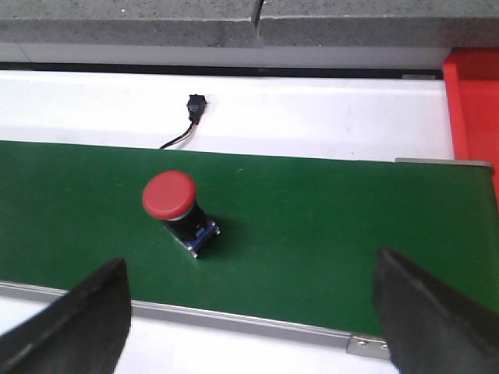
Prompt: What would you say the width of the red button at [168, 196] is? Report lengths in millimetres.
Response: 35 mm

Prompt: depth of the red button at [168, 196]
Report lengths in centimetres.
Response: 25.0 cm

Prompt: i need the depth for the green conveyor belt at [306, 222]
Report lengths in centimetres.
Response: 31.9 cm

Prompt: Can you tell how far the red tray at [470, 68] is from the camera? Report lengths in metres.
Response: 0.440 m

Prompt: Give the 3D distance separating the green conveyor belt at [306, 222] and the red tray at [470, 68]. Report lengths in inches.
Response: 11.3 in

